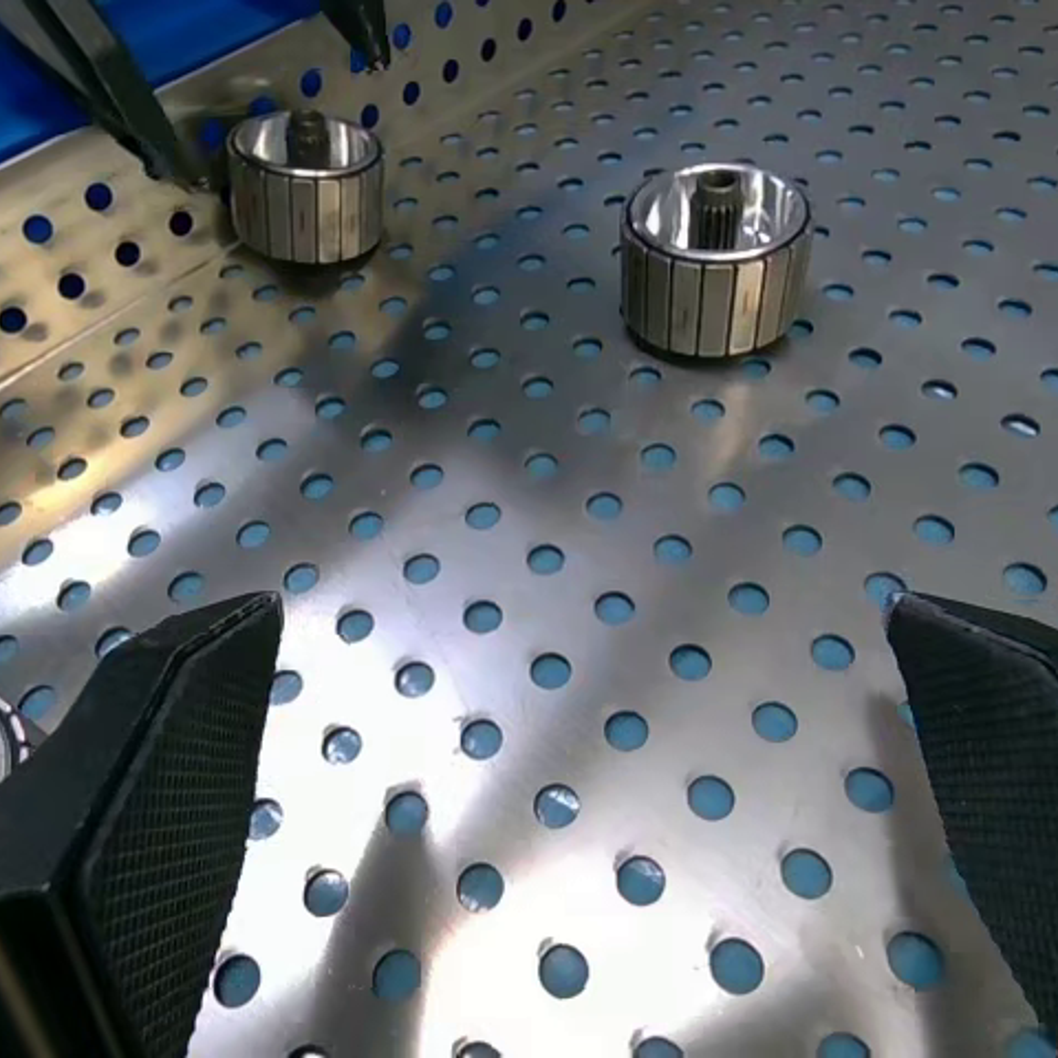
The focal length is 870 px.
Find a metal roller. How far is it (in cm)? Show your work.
Location: (715, 236)
Edge pixels: (716, 164), (716, 355)
Size in pixels = 355 - 164 = 191 px
Physical size ≈ 3.6 cm
Depth = focal length × physical size / size in pixels = 870 × 3.6 / 191 = 16.4 cm
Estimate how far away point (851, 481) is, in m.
0.152
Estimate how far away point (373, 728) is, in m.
0.133
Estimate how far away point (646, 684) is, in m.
0.132
